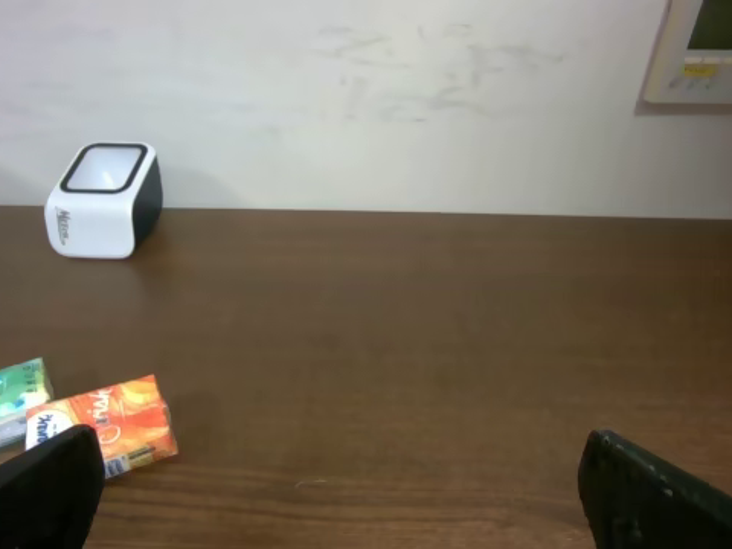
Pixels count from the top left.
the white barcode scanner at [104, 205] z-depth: 49 cm
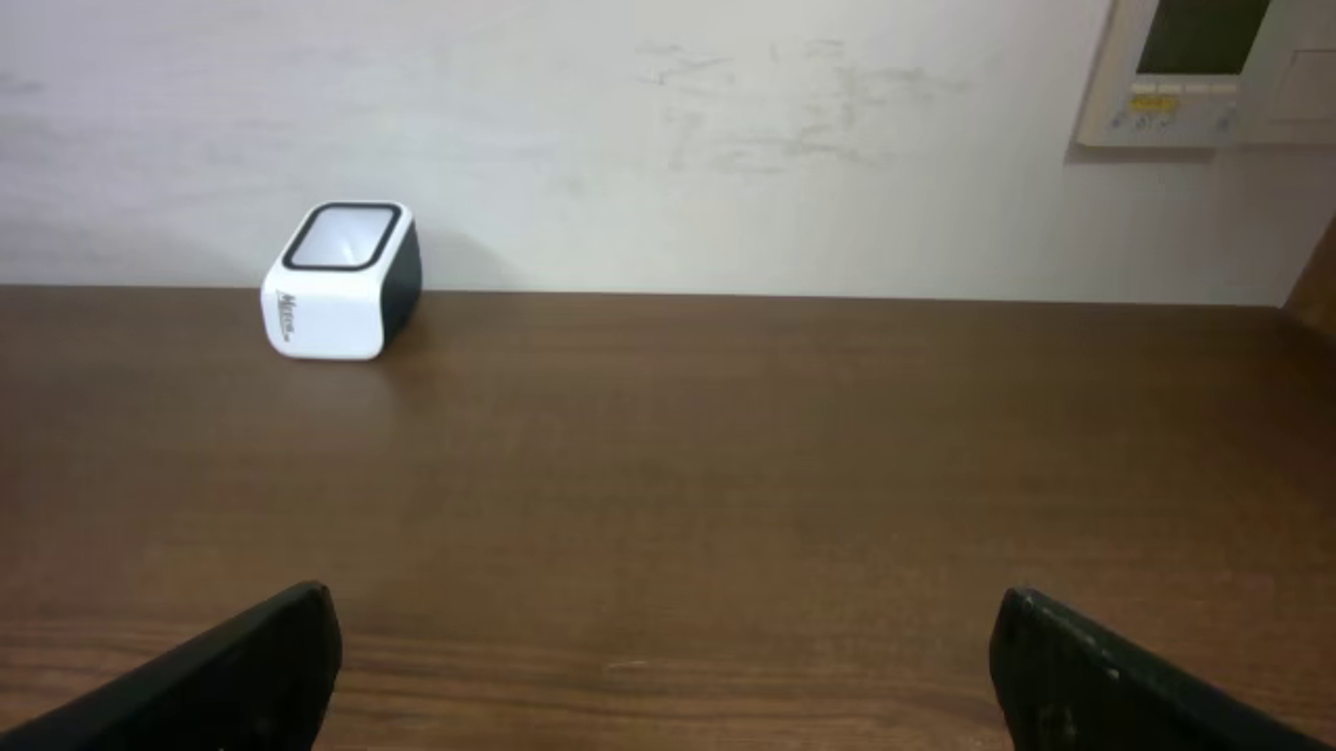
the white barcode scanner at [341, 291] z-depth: 49 cm
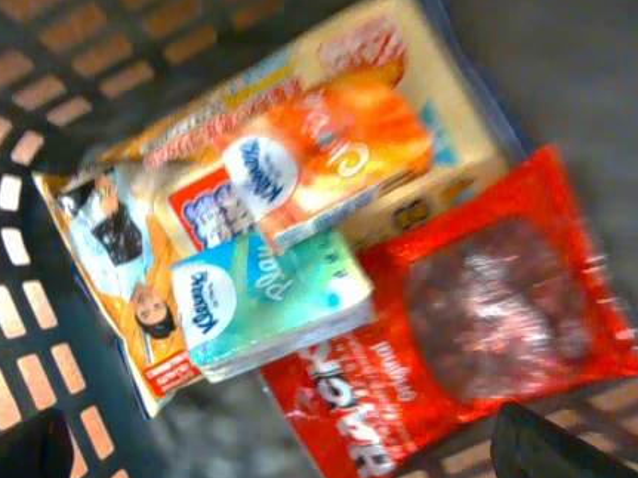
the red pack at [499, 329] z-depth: 21 cm
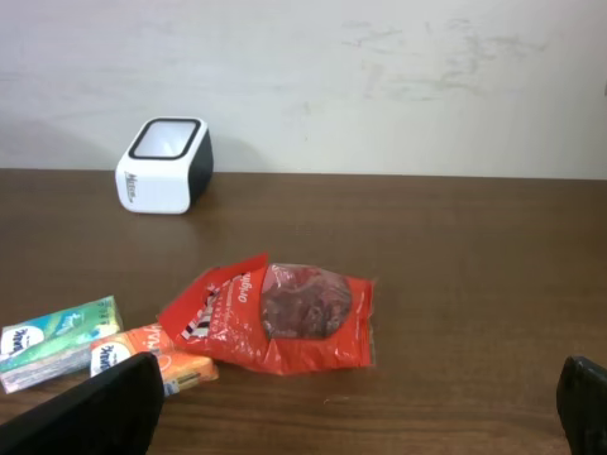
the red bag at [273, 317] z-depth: 31 cm
